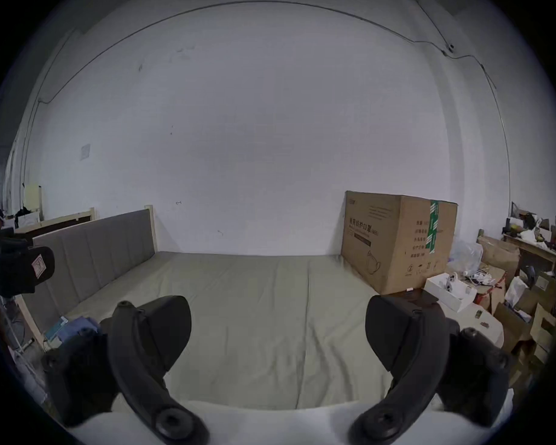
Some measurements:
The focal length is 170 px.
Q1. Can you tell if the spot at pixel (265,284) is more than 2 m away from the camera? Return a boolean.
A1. false

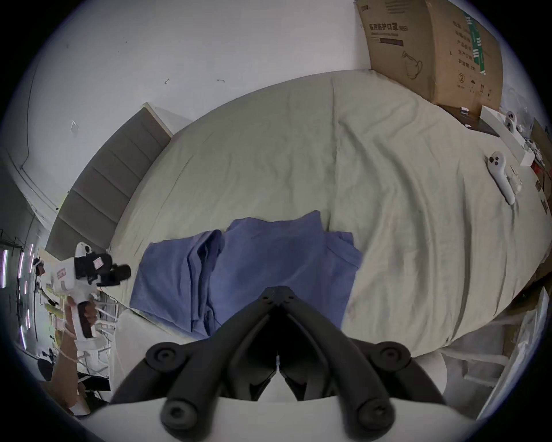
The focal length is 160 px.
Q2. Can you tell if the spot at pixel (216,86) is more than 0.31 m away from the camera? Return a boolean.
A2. true

